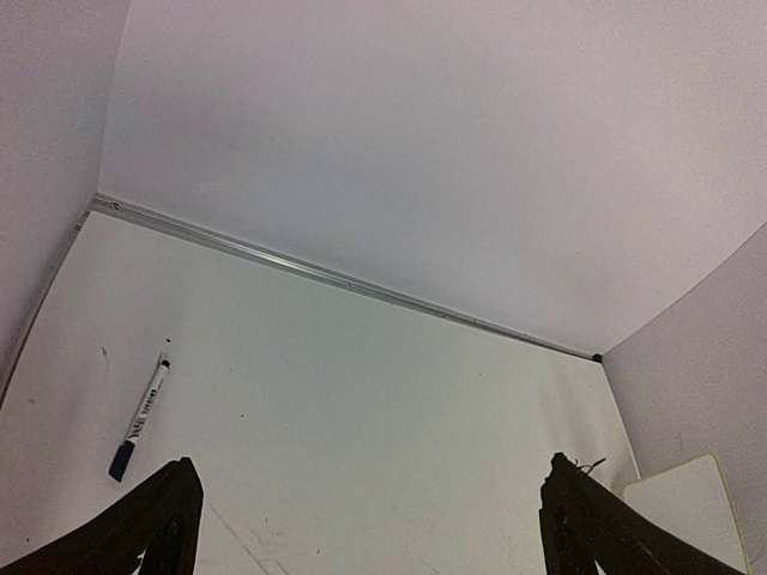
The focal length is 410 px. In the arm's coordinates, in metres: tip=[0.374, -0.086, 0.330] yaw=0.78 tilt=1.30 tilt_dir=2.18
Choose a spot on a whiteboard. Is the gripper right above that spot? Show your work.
Whiteboard: at (363, 434)
Going straight down, the gripper lands at: (189, 559)
Offset right in the picture ≈ 0.176 m
Offset up in the picture ≈ 0.184 m
Picture right, in the arm's axes = (cos(yaw), sin(yaw)) = (cos(0.78), sin(0.78)) = (0.711, 0.703)
Picture up, in the arm's axes = (-sin(yaw), cos(yaw)) = (-0.703, 0.711)
Move = offset right * picture right + offset up * picture up = 0.176 * (0.711, 0.703) + 0.184 * (-0.703, 0.711) = (-0.004, 0.255) m
Target = tip + move = (0.374, -0.086) + (-0.004, 0.255) = (0.370, 0.169) m
Length of the move = sqrt((-0.004)^2 + 0.255^2) = 0.255 m
Lined up (within 0.02 m)? 0.255 >= 0.02, so no
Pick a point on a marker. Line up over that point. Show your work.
Marker: at (124, 454)
Going straight down, the gripper lands at: (189, 559)
Offset right in the picture ≈ -0.085 m
Offset up in the picture ≈ 0.082 m
Picture right, in the arm's axes = (cos(yaw), sin(yaw)) = (cos(0.78), sin(0.78)) = (0.711, 0.703)
Picture up, in the arm's axes = (-sin(yaw), cos(yaw)) = (-0.703, 0.711)
Move = offset right * picture right + offset up * picture up = -0.085 * (0.711, 0.703) + 0.082 * (-0.703, 0.711) = (-0.118, -0.001) m
Target = tip + move = (0.374, -0.086) + (-0.118, -0.001) = (0.256, -0.087) m
Length of the move = sqrt((-0.118)^2 + (-0.001)^2) = 0.118 m
Already lined up (within 0.02 m)? 0.118 >= 0.02, so no
